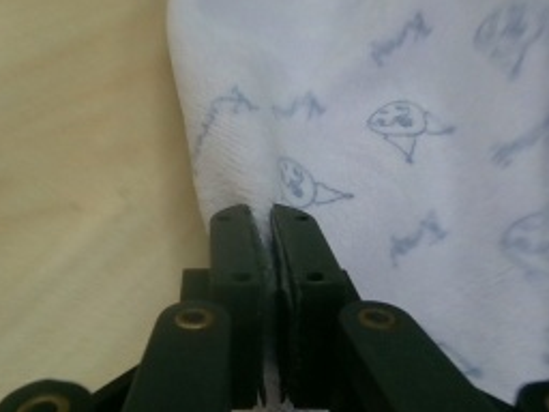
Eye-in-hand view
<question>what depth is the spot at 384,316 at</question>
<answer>0.074 metres</answer>
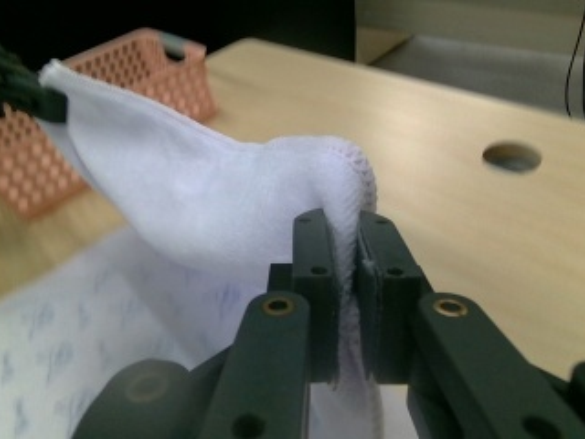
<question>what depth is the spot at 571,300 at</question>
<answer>0.251 metres</answer>
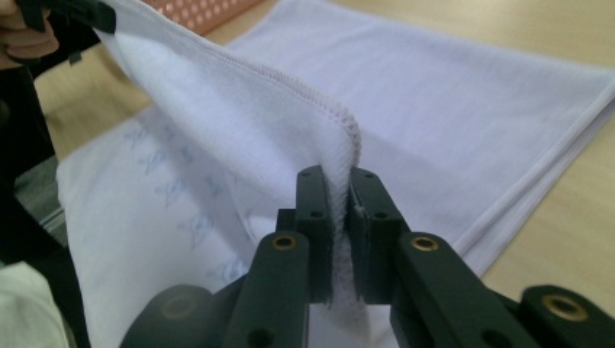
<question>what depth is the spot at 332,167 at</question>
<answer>0.103 metres</answer>
